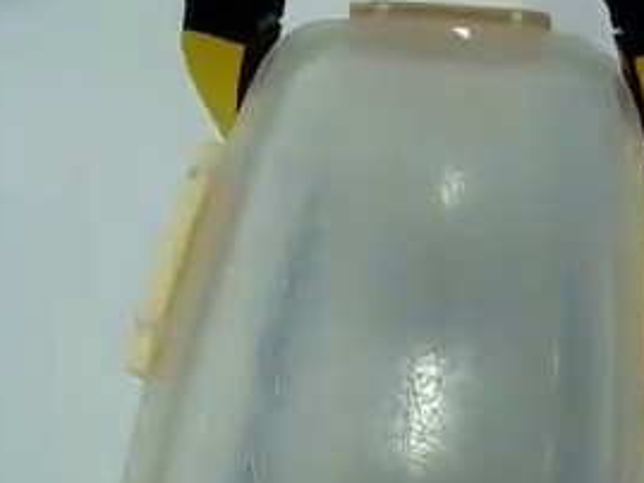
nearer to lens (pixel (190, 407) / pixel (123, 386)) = pixel (190, 407)
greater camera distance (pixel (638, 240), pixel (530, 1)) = pixel (530, 1)
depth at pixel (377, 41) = 13 centimetres
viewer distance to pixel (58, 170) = 25 centimetres
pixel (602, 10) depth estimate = 24 centimetres
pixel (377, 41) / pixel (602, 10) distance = 19 centimetres
